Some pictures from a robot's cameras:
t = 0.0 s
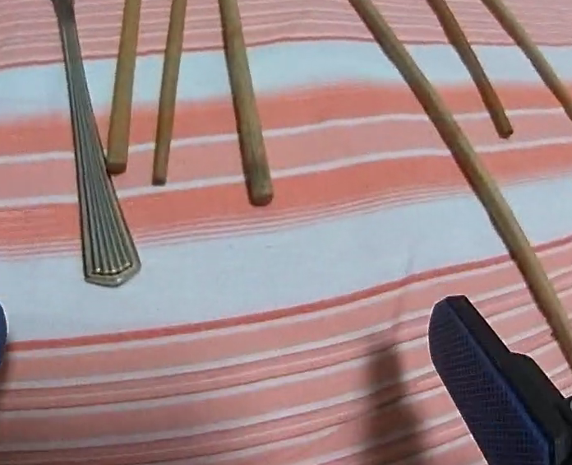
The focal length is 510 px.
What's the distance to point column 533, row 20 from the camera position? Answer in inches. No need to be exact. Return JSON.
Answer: {"estimate_in": 10}
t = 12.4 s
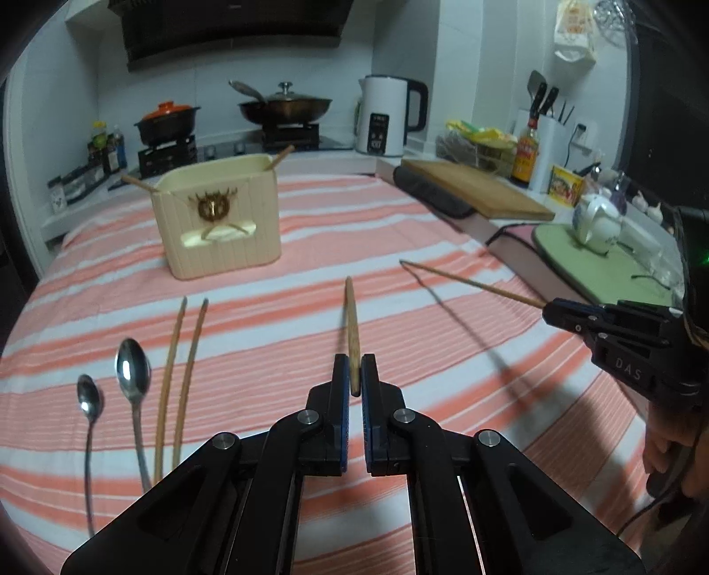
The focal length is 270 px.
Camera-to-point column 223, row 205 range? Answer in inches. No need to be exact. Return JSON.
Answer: {"estimate_in": 11}
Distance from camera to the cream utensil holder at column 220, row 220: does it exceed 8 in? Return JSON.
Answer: {"estimate": true}
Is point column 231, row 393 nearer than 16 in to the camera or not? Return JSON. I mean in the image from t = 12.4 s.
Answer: {"estimate": true}
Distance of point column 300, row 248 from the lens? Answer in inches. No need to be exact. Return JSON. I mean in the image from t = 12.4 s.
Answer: {"estimate_in": 15}
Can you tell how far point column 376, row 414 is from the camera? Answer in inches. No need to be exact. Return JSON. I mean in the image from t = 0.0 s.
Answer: {"estimate_in": 5}
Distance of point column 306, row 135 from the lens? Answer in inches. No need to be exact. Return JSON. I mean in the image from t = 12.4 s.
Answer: {"estimate_in": 31}
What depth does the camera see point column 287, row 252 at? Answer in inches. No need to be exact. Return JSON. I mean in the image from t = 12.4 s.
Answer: {"estimate_in": 15}
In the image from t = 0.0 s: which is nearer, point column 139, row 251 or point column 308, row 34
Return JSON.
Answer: {"estimate": "point column 139, row 251"}
